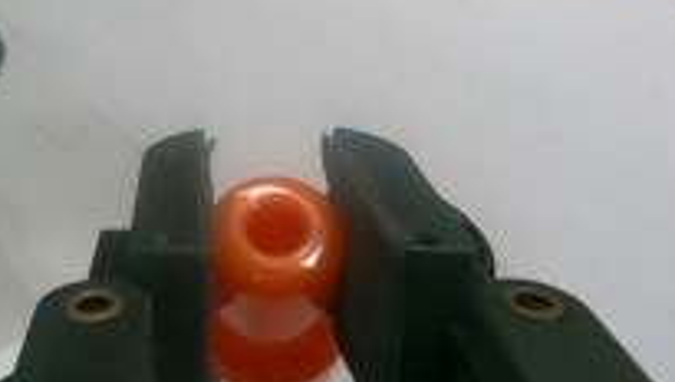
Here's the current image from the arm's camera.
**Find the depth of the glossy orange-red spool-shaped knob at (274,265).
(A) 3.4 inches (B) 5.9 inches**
(A) 3.4 inches

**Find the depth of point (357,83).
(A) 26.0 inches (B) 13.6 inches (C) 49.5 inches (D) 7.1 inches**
(B) 13.6 inches

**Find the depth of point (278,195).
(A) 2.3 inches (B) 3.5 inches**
(B) 3.5 inches

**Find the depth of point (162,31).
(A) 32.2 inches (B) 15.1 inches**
(B) 15.1 inches

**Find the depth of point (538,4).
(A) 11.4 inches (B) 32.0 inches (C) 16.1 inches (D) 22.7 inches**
(C) 16.1 inches

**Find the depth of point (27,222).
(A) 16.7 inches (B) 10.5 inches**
(B) 10.5 inches

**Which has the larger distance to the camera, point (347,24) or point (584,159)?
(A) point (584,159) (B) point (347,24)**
(B) point (347,24)

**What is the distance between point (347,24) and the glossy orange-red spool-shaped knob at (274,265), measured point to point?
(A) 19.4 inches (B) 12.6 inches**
(B) 12.6 inches

